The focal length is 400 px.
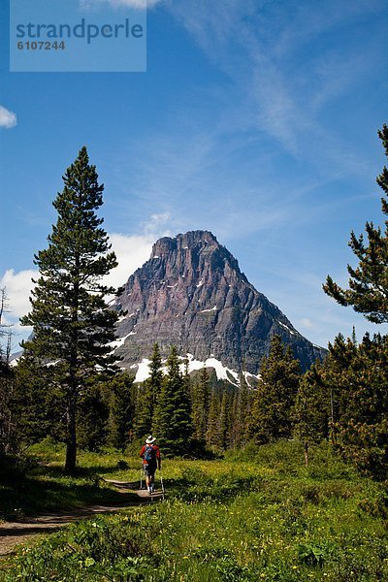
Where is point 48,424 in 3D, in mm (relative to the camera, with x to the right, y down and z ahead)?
(-8071, 7374, 22078)

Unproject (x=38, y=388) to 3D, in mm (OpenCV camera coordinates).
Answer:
(-8979, 5622, 23031)

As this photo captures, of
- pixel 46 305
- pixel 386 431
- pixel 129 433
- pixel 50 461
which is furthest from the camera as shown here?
pixel 129 433

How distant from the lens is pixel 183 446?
43.6m

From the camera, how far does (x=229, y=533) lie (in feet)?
30.3

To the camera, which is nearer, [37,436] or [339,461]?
[37,436]

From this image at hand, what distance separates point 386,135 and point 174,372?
34.5 meters

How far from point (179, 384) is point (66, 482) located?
1092 inches

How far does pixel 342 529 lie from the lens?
449 inches

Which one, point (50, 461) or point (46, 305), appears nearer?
point (46, 305)

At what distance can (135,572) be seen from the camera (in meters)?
5.26

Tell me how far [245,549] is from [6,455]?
15606 millimetres

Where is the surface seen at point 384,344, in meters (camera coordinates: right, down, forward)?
(6.90, 1.95, 14.45)

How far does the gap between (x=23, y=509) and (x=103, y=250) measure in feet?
50.5

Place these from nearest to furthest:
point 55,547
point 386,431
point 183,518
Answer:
1. point 55,547
2. point 183,518
3. point 386,431

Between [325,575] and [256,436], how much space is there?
142 feet

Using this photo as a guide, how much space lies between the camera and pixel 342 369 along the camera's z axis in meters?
15.4

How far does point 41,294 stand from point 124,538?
1847 centimetres

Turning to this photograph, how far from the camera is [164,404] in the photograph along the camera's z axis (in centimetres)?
4466

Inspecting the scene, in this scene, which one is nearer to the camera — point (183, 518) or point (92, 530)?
point (92, 530)

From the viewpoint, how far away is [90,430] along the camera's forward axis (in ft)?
162

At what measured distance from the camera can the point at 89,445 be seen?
165 feet

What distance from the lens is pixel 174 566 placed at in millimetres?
6094
